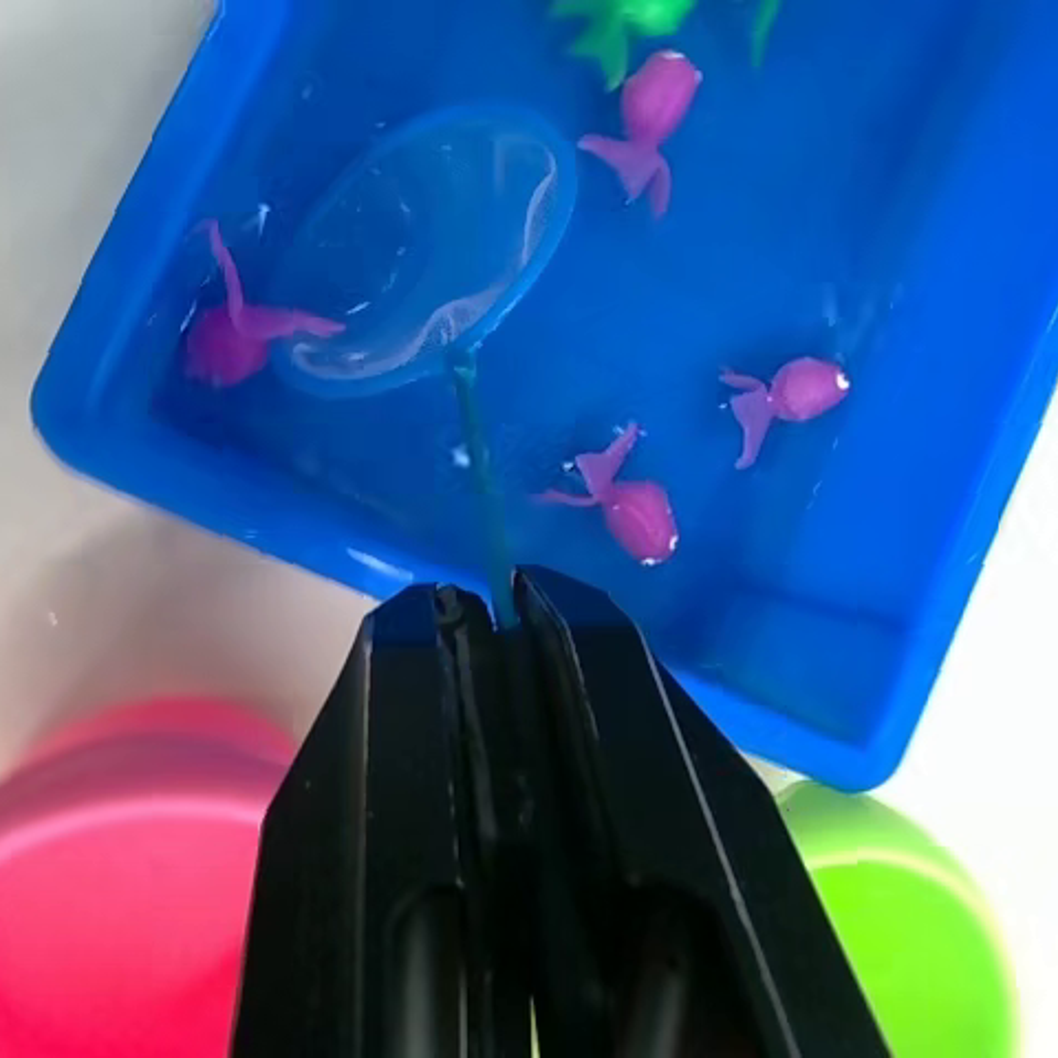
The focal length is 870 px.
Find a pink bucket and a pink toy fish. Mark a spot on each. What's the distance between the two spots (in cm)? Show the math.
Pink bucket: pixel (104, 968), depth ≈ 21.8 cm
Pink toy fish: pixel (657, 98), depth ≈ 21.6 cm
Offset in the image plane ≈ 26.2 cm
Depth offset = 21.8 − 21.6 = 0.2 cm
Distance = √(offset in the image plane² + depth offset²) = √(26.2² + 0.2²) = 26.2 cm
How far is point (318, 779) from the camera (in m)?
0.064
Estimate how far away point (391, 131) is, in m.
0.200
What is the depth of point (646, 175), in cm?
22.4
